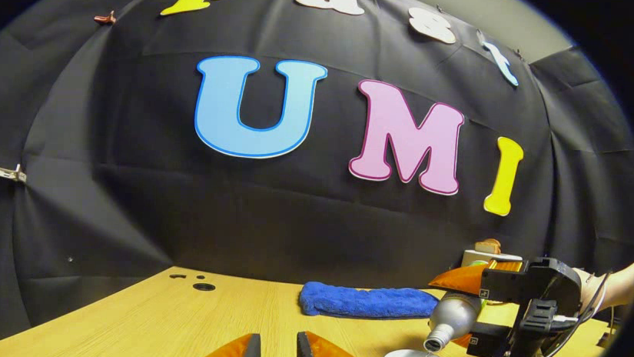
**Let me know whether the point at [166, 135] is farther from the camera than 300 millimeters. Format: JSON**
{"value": true}

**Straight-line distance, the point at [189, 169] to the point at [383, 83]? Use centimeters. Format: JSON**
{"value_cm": 63.0}

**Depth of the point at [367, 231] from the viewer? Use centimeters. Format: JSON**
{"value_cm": 68.3}

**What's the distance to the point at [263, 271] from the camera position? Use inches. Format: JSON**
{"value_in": 25.3}

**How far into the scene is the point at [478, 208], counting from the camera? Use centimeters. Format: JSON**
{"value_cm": 75.3}

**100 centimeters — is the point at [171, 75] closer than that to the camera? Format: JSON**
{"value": true}

